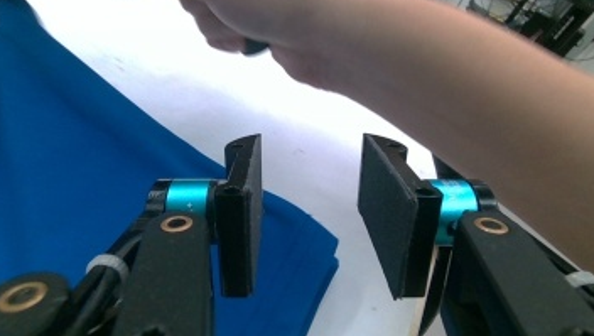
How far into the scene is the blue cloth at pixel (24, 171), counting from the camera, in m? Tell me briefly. 0.169 m, roughly.
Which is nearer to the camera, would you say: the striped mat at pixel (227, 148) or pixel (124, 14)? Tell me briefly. This image doesn't seem to have a striped mat in it.
